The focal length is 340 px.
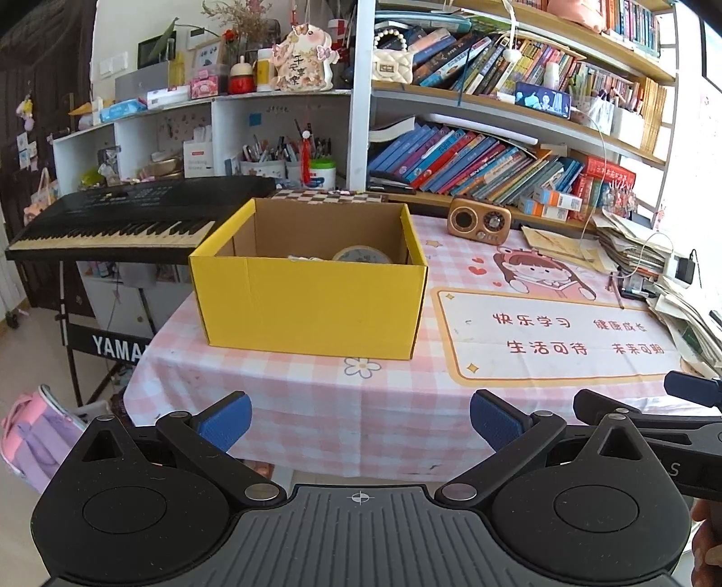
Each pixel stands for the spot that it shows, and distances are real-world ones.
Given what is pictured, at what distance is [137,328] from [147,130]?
0.798 metres

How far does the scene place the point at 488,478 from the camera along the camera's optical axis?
2.50 inches

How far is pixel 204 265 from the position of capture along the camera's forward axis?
31.3cm

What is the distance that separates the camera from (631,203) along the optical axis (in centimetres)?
76.9

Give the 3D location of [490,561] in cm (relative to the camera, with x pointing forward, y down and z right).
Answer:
(4.0, 4.0, 2.1)

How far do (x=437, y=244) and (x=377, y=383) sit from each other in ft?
1.351

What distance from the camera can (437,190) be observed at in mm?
874

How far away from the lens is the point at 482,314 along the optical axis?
46.8 centimetres

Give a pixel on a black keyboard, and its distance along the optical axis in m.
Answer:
[136, 221], 0.686 m

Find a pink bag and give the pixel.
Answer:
(32, 434)

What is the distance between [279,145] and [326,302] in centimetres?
83.5

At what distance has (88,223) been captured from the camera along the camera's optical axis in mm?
683

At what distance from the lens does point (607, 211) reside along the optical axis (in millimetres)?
780

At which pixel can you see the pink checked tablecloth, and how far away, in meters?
[397, 407], 0.350 meters

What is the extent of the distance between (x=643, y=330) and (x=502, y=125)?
0.675 m

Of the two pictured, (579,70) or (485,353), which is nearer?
(485,353)

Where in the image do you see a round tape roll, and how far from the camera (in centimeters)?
[362,253], 45.7 centimeters

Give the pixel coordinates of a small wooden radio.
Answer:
(479, 221)

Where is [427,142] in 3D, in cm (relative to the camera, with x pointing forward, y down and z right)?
(80.6, -45.0, 17.2)

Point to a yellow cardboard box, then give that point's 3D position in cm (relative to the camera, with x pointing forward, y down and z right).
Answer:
(312,303), at (33.4, -0.9, -5.0)

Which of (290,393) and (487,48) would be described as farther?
(487,48)

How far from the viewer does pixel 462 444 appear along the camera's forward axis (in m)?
0.381

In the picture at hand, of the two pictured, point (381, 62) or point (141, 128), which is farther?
point (141, 128)
